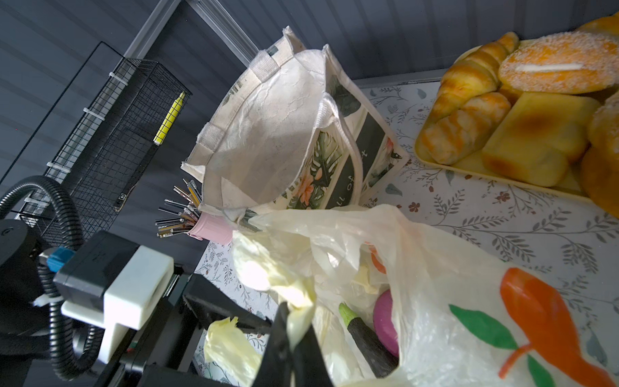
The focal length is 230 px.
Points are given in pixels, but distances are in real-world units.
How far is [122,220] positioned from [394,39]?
0.741 meters

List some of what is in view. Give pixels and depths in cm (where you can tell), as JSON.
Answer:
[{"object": "dark eggplant", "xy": [364, 336]}, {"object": "bread tray", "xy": [474, 169], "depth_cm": 35.1}, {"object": "purple onion", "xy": [384, 322]}]

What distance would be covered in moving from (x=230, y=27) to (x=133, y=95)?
31.3 centimetres

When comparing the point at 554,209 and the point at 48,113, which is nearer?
the point at 554,209

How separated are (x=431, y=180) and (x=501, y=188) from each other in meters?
0.085

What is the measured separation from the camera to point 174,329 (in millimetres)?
182

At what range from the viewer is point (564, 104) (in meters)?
0.279

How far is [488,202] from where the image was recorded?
1.086 ft

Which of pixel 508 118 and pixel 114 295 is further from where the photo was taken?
pixel 508 118

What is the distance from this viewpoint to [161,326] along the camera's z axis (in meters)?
0.169

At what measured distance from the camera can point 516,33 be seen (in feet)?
1.210

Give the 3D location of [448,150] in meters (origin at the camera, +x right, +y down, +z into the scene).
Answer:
(0.202, -0.060, 0.349)

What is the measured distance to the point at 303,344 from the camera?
0.239ft

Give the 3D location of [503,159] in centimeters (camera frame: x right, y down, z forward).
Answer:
(23.8, -4.0, 30.1)

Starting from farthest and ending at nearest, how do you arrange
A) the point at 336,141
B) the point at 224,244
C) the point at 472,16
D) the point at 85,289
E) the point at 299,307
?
the point at 224,244
the point at 472,16
the point at 336,141
the point at 85,289
the point at 299,307

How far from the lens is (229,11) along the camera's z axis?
58.8 centimetres

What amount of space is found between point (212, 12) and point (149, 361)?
71.9 centimetres

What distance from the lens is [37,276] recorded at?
0.146 m
